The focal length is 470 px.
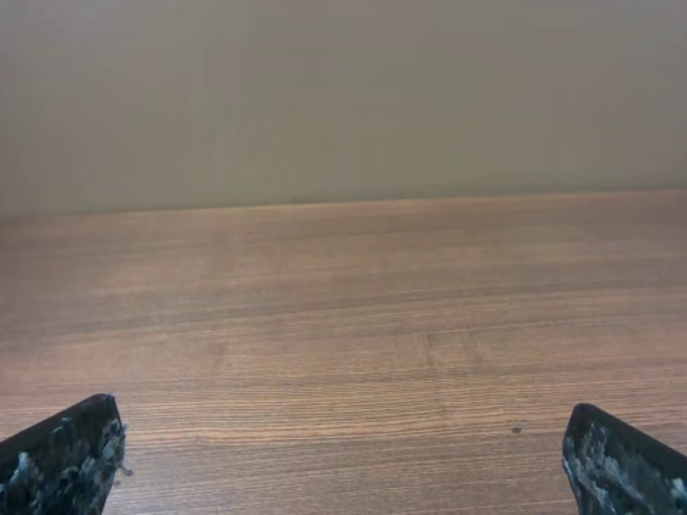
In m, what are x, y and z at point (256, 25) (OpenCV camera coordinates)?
(-0.099, -0.267, 0.532)

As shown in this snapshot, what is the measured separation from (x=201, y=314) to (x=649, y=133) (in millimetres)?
602

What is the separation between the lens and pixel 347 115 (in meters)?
0.58

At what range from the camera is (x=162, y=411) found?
32.3 centimetres

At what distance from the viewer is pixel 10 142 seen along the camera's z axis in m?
0.59

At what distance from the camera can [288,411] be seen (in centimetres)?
31.8

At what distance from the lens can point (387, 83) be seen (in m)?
0.57

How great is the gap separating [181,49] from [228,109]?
8.3 cm

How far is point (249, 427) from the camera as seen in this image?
0.31 meters

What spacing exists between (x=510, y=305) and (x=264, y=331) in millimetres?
218

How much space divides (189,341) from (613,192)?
572 mm

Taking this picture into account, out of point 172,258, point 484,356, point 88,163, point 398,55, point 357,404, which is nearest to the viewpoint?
point 357,404

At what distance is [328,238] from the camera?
1.769 feet

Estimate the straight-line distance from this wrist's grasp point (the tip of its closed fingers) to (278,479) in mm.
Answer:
207

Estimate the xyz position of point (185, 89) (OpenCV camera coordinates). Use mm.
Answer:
(-192, -204, 565)

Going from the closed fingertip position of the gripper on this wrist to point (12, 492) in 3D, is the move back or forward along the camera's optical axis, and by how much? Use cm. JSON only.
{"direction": "back", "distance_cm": 2.9}

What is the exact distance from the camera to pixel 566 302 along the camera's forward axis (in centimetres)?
41.3

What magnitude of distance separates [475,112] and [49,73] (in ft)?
1.71

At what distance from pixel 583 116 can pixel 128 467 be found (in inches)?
24.43

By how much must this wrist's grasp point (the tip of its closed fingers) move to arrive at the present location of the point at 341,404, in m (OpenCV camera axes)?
(-0.002, 0.068, 0.226)

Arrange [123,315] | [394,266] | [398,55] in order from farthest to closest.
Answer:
[398,55]
[394,266]
[123,315]

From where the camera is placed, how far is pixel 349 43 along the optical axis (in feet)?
1.78

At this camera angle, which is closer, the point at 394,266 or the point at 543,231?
the point at 394,266

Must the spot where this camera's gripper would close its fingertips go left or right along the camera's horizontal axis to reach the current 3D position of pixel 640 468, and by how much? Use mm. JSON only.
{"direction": "right", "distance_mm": 46}

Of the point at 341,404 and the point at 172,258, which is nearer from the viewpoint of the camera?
the point at 341,404

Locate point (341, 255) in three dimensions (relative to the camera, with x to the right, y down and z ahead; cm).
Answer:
(-0.2, -0.2, 50.1)
